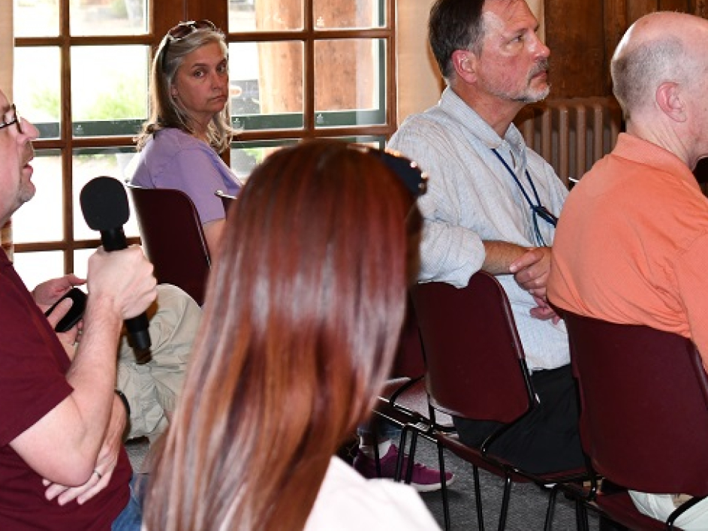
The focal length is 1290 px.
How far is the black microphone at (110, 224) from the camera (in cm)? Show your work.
Edge pixels: (100, 175), (137, 361)
Real size parallel to the image plane ≈ 34.7 cm
Size in pixels = √((137 − 100)² + (361 − 175)²) = 190 px
Distance from the camera = focal length × real size / size in pixels = 1290 × 34.7 / 190 = 235.6 cm
